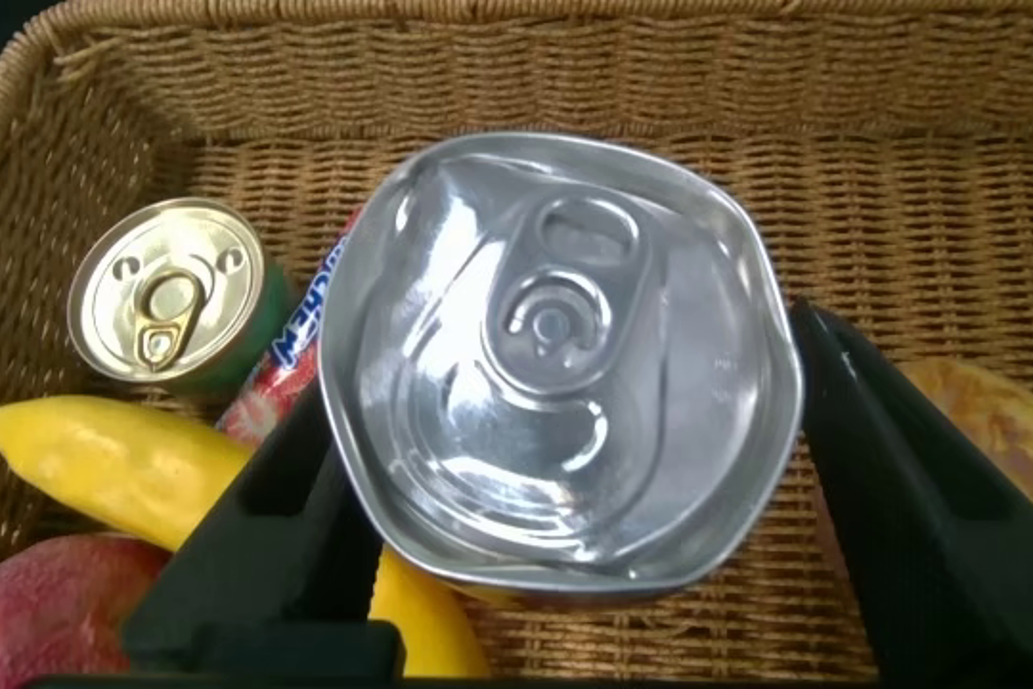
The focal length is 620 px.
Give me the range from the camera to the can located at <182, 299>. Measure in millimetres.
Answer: approximately 205 millimetres
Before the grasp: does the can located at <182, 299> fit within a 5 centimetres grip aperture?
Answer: no
